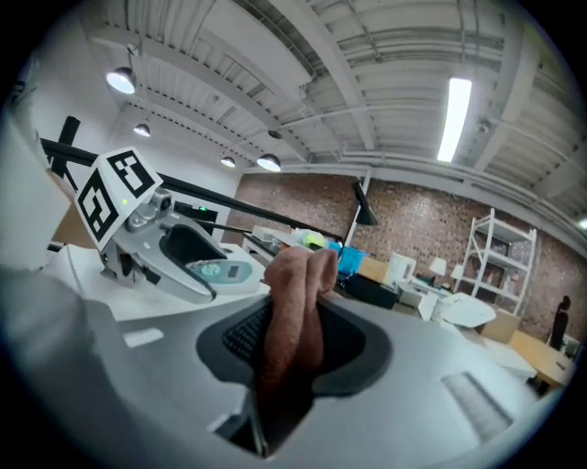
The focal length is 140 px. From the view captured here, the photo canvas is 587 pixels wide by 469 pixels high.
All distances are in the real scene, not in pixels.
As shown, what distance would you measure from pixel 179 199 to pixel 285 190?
14.087ft

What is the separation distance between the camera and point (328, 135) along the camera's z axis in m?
2.31

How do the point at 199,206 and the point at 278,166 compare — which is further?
the point at 199,206

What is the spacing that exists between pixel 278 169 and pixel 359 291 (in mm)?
2885

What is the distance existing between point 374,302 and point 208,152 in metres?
6.38

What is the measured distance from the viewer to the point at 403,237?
2073 millimetres

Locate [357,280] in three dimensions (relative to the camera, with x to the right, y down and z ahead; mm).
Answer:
(258, 215, 523)

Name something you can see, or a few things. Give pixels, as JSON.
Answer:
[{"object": "cloth", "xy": [297, 303]}]

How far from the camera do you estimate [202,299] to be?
12.2 cm

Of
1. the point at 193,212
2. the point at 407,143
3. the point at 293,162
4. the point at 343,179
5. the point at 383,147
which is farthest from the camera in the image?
the point at 193,212

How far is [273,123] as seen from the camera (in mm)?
2609

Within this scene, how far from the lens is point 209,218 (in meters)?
5.35

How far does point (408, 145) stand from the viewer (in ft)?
6.12

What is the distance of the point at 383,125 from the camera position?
174.9cm

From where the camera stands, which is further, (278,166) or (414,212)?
(278,166)

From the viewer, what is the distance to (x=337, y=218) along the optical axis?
2972mm

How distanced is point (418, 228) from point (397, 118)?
1840 mm

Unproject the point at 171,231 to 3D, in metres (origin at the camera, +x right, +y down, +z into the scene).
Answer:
(-0.163, 0.003, 0.146)
